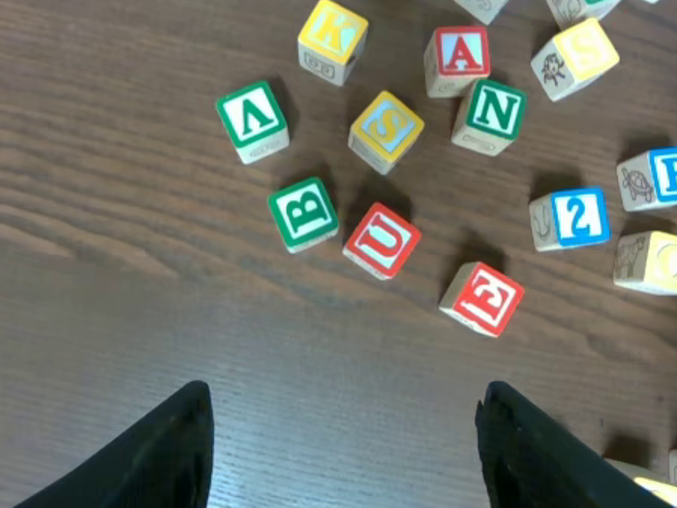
Starting at the yellow cube seen at (x=661, y=258) in the picture, which horizontal direction leads away from the yellow-faced cube seen at (x=332, y=38), right or left?

right

A tool is carried from the yellow-faced cube seen at (x=332, y=38) straight over to the yellow cube seen at (x=661, y=258). Does it head right or left in the picture?

right

